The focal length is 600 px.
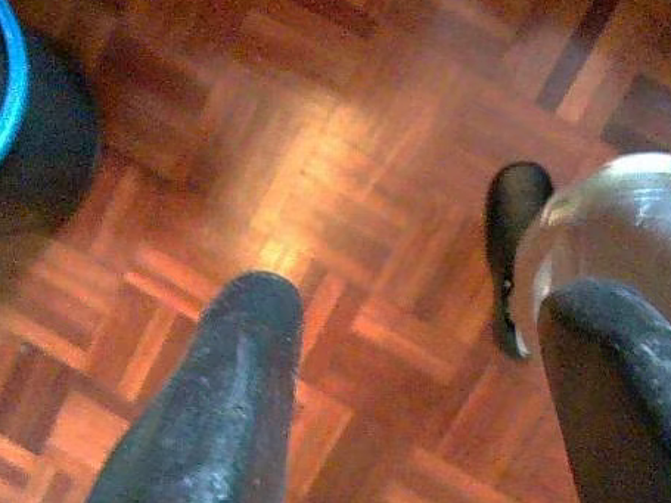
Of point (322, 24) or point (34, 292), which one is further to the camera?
point (34, 292)

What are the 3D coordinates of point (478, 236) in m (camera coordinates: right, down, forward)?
(0.153, -0.016, 0.630)

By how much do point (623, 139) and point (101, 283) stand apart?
59.4 centimetres

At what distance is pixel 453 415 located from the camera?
657mm

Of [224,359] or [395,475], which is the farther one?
[395,475]

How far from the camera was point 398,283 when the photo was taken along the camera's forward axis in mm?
650

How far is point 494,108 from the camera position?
61.3 centimetres

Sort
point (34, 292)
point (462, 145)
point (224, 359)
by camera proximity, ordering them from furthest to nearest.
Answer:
point (34, 292)
point (462, 145)
point (224, 359)

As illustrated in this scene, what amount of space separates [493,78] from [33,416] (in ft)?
2.171

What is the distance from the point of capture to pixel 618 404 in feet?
0.228

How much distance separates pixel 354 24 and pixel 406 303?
29.9cm

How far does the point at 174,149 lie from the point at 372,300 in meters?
0.272

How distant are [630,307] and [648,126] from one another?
1.958ft

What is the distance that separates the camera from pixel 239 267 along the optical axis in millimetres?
678

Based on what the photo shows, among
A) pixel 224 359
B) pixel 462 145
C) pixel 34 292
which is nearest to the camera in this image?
pixel 224 359

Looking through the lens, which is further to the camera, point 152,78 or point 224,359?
point 152,78

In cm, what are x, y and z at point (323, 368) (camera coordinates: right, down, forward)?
(-1.3, 13.2, 67.5)

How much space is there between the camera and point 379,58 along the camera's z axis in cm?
62.7

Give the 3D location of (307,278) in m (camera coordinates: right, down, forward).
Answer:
(-0.030, 0.029, 0.665)

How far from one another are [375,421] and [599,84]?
433 millimetres

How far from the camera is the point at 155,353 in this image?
70.5 cm

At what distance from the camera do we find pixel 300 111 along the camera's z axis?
25.45 inches

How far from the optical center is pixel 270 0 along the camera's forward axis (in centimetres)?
64.0
